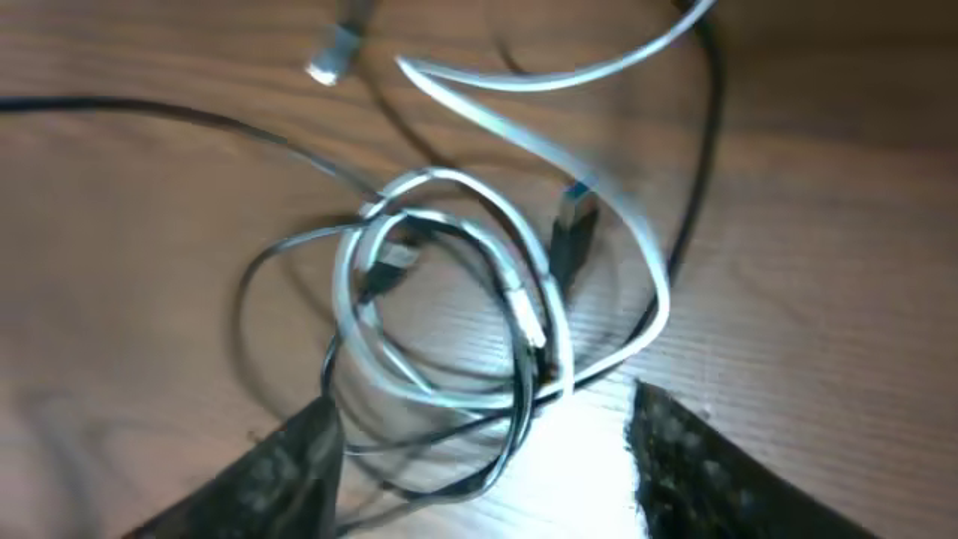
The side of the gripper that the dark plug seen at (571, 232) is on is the right.
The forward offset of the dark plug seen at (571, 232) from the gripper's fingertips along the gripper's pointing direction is 0.112 m.
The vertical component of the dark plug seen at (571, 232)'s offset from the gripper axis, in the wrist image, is 0.003 m up.
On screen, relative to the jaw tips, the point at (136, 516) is lower.
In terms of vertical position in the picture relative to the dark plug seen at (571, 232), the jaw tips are further down.
